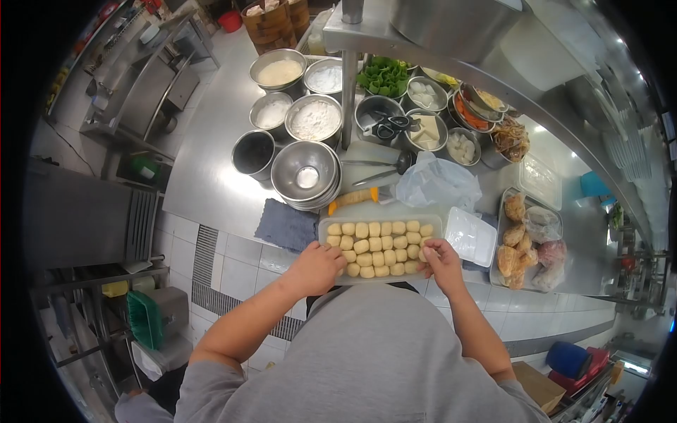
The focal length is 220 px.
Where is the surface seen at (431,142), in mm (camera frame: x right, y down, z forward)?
(201, -216, 521)

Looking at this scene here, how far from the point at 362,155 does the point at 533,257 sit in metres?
0.629

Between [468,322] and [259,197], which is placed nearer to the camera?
[468,322]

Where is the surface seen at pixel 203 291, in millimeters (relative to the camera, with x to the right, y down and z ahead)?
(-1093, 488, 1227)

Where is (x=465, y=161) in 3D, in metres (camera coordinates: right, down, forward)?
(0.318, -0.181, 0.547)

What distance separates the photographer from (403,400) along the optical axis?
177 mm

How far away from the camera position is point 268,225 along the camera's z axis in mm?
566

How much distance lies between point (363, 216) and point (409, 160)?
0.189 metres

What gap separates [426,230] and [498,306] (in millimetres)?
1236

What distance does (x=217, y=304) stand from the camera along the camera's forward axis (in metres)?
1.223

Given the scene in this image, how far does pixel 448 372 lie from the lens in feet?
0.713

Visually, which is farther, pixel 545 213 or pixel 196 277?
pixel 196 277

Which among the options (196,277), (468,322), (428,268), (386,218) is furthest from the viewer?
(196,277)

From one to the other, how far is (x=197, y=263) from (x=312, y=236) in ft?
4.038

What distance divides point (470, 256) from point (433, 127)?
365mm

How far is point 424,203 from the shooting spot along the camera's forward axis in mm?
547

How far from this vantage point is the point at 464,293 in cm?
41.8

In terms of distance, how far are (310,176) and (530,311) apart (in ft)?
5.414

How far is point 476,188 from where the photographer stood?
55.0 centimetres

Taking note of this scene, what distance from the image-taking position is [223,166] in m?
0.578

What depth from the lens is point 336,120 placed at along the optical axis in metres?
0.539

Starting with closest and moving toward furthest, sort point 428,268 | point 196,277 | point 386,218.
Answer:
point 428,268 < point 386,218 < point 196,277

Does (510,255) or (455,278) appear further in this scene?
(510,255)
